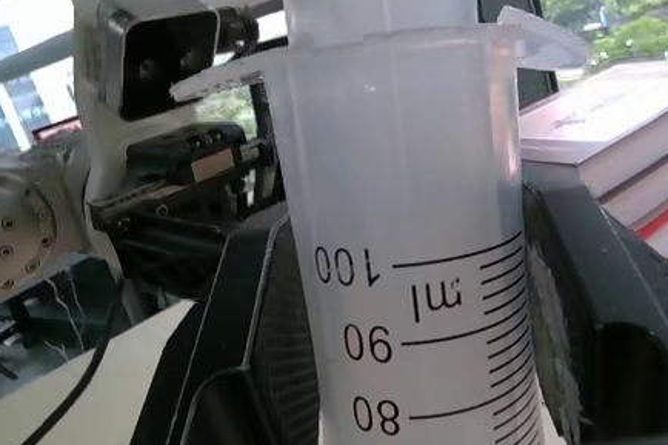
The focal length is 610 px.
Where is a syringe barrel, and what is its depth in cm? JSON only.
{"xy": [396, 125], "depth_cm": 7.6}
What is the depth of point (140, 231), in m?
0.198
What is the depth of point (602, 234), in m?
0.074
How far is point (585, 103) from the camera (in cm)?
53.0
